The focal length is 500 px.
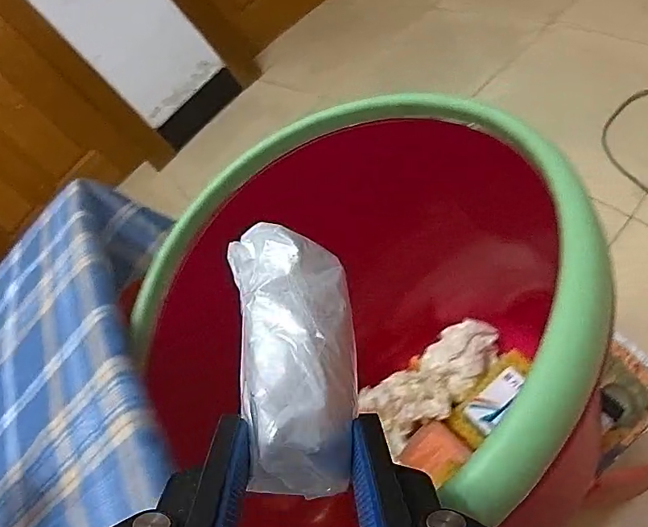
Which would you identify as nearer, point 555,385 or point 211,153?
point 555,385

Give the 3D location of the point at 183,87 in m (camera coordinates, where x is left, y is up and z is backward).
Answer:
(0.509, 0.653, -1.700)

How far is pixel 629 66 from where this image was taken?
902mm

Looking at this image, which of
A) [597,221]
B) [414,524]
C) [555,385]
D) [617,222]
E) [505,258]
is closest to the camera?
[414,524]

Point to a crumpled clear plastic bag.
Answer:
(295,354)

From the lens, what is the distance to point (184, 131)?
1.771 m

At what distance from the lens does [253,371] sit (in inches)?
4.67

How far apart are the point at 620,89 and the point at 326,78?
925mm

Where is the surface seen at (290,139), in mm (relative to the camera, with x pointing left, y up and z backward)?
(19, 72, -284)

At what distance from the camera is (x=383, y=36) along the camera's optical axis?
59.97 inches

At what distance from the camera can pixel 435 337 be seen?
406 mm

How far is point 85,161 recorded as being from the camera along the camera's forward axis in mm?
1810

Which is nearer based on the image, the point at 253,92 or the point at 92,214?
the point at 92,214

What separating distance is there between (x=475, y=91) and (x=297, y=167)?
3.200ft

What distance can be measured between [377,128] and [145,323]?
6.70 inches

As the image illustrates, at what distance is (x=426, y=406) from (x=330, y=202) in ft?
0.554

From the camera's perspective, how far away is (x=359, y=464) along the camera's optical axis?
98mm

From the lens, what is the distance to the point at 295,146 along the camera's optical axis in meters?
0.287
